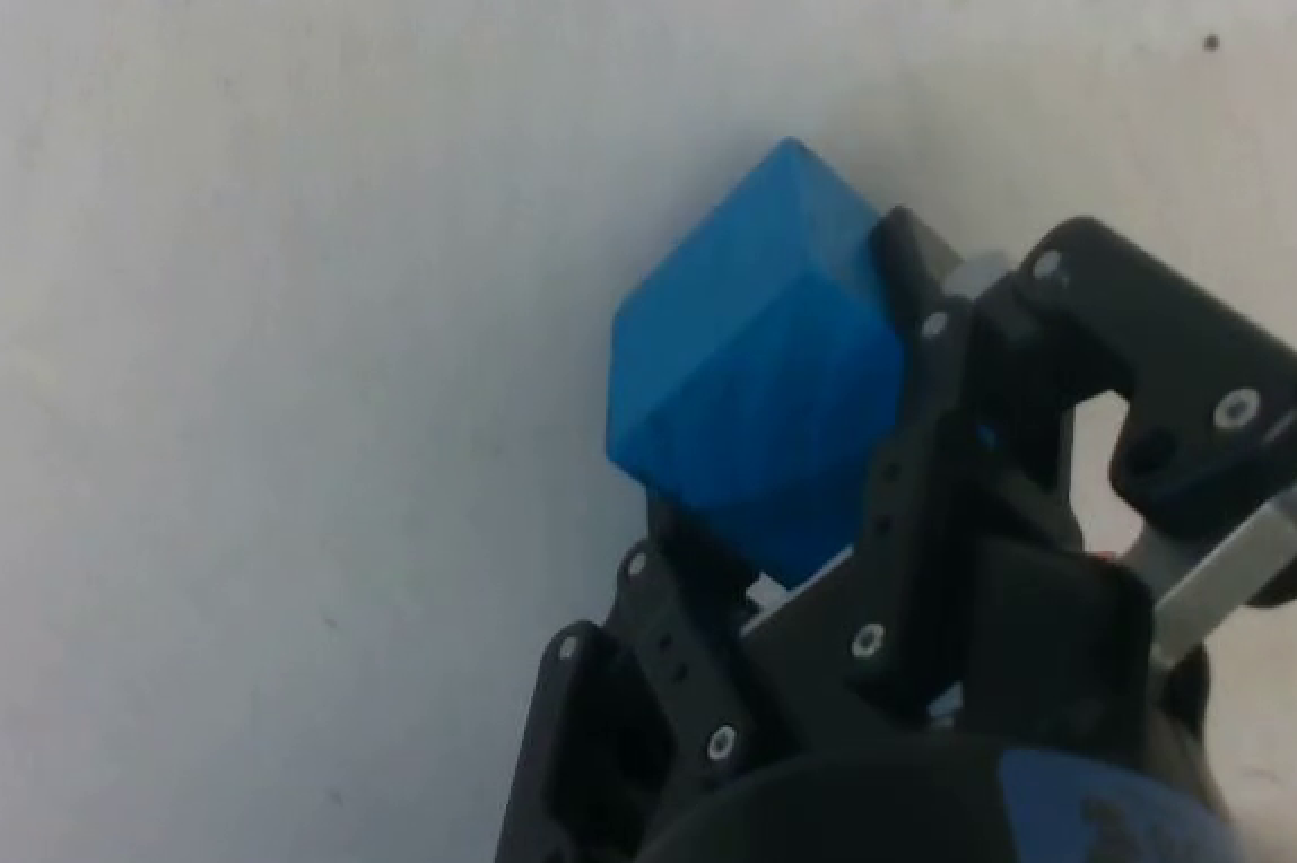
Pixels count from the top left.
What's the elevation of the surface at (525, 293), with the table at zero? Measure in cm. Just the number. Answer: 0.0
